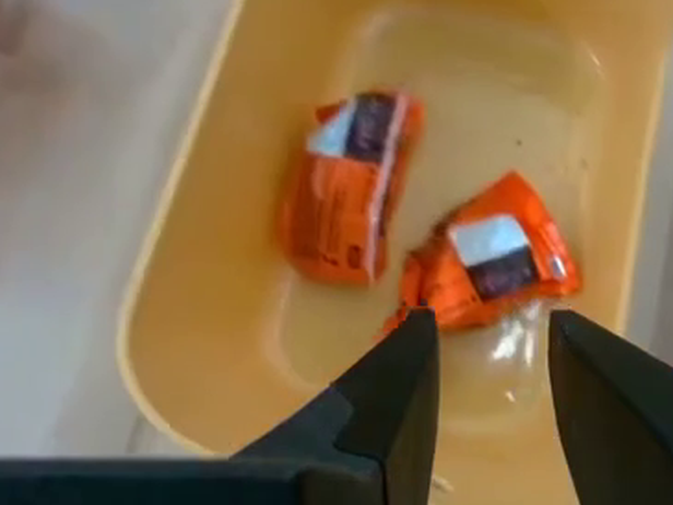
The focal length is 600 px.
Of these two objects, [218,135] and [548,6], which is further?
[548,6]

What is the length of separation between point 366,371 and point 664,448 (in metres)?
0.038

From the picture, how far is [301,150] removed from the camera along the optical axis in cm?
23.4

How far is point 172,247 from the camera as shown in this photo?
17.7 cm

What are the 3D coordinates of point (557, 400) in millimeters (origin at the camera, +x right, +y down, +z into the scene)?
(37, 25, 95)

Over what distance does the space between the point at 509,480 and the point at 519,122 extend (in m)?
0.144

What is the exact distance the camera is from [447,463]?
183 millimetres

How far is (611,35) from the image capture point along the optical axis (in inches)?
8.88

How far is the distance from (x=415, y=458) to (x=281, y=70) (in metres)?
0.169

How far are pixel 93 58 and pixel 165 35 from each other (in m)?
0.033

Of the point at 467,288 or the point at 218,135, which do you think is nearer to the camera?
the point at 218,135

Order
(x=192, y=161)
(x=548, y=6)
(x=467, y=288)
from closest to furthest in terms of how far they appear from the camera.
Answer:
(x=192, y=161) → (x=467, y=288) → (x=548, y=6)

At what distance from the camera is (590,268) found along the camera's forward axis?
0.703 feet

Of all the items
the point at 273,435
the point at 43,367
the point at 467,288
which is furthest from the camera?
the point at 43,367

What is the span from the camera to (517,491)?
15.9 cm

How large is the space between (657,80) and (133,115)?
0.697 ft

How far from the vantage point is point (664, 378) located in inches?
2.81

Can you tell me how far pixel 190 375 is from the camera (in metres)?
0.184

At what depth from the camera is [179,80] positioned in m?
0.273

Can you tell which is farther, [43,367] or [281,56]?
[43,367]

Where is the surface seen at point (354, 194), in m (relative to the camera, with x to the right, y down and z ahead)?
(0.007, -0.021, 0.218)

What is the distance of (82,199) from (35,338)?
5.8 cm

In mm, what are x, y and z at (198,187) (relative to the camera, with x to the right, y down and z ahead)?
(-39, -19, 182)
